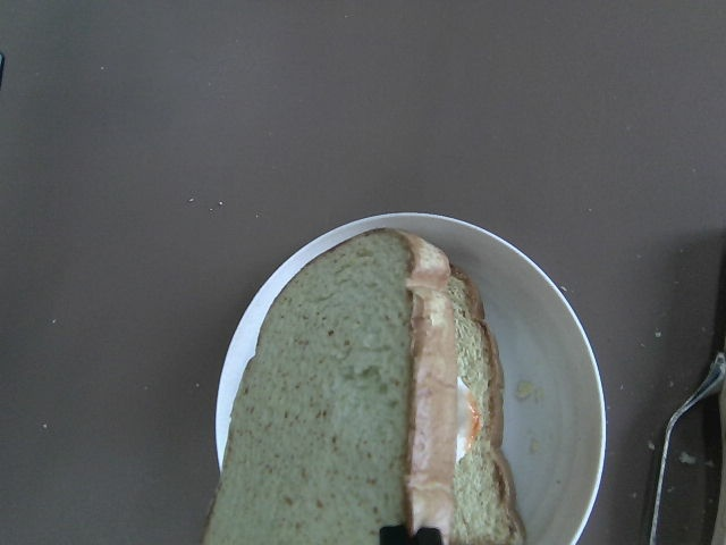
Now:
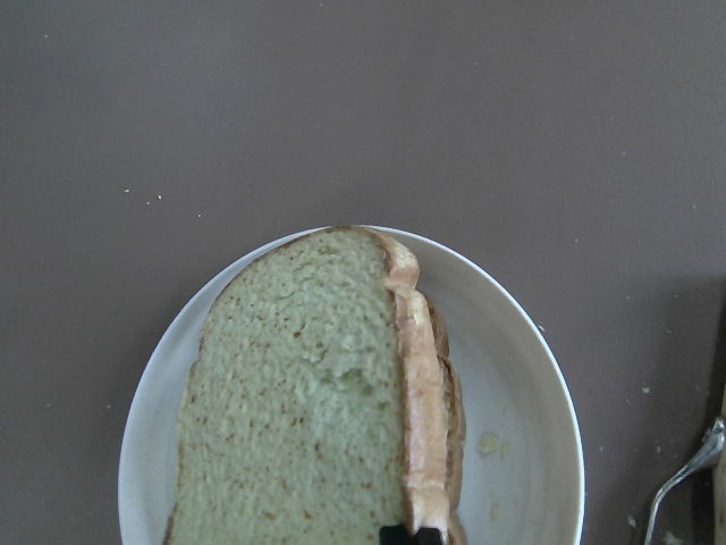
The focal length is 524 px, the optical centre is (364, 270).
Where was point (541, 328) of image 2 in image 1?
[565, 289]
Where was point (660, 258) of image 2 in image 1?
[666, 219]
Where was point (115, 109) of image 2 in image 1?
[172, 128]
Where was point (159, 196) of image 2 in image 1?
[220, 203]
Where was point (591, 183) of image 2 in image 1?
[601, 158]
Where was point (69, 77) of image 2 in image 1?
[128, 102]
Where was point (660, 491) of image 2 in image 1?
[672, 418]
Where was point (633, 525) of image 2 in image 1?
[652, 448]
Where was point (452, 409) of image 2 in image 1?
[490, 362]
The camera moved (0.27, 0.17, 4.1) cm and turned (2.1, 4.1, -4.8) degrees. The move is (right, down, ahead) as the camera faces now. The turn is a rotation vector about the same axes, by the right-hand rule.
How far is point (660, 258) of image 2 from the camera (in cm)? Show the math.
Same point in image 1: (666, 219)
Lens distortion: small
With the camera's turn undone = (666, 219) rotated by (-2.1, -4.1, 4.8) degrees = (620, 263)
Parallax in x = 620 - 660 = -40 px
Pixels from centre = 620 - 364 = 256 px
Depth = (focal length * move right - pixels from centre * move ahead) / parallax = (524 * 0.27 - 256 * 4.1) / (-40) = (141.48 - 1049.6) / (-40) = -908.12 / (-40) = 22.7 cm
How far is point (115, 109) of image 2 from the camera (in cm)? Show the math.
Same point in image 1: (172, 128)
Lens distortion: small
With the camera's turn undone = (172, 128) rotated by (-2.1, -4.1, 4.8) degrees = (143, 127)
Parallax in x = 143 - 115 = 28 px
Pixels from centre = 143 - 364 = -221 px
Depth = (focal length * move right - pixels from centre * move ahead) / parallax = (524 * 0.27 - (-221) * 4.1) / 28 = (141.48 - (-906.1)) / 28 = 1047.58 / 28 = 37.4 cm
